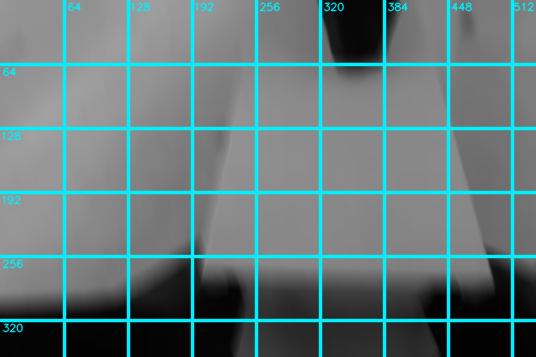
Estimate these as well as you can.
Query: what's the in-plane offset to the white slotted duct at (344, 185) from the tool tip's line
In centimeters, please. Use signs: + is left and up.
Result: [0.0, 2.7]
